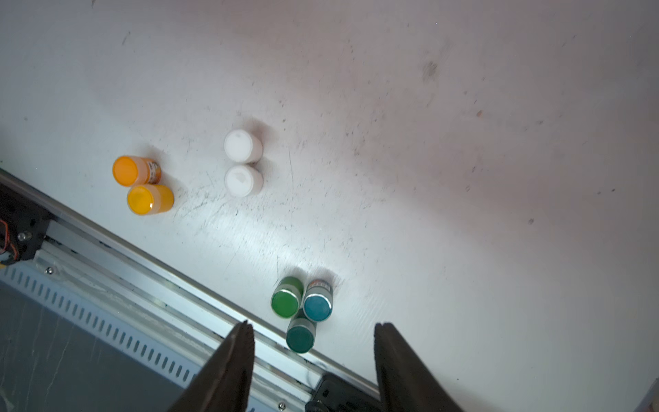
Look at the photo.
Prompt: tcp to the green paint can at (300,333) along the approach axis, how far
(Unit: cm) Roughly is fine. Say it as you would aloud.
Response: eleven centimetres

Prompt: Quick one: is the green paint can at (300,333) leftward of the tool tip? Reply YES or NO.
Response: YES

